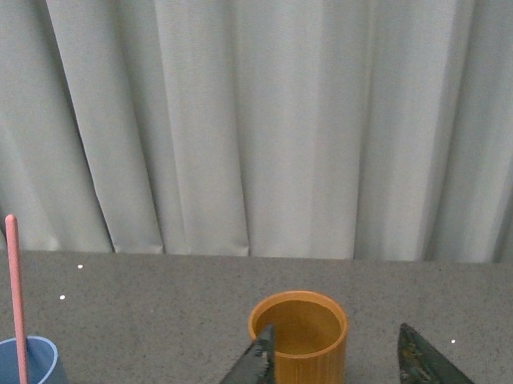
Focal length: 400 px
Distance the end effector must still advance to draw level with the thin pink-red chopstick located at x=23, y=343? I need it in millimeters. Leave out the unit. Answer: 156
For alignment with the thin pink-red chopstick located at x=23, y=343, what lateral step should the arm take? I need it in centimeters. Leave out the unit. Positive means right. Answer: -22.6
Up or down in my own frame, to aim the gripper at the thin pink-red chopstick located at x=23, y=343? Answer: down
